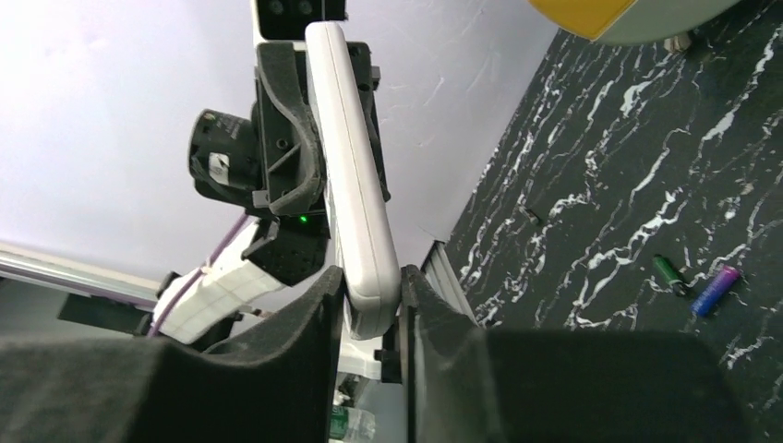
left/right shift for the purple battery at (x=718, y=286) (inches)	right: 9.9
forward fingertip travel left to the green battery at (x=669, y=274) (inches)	3.8
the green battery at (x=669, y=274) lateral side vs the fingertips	right
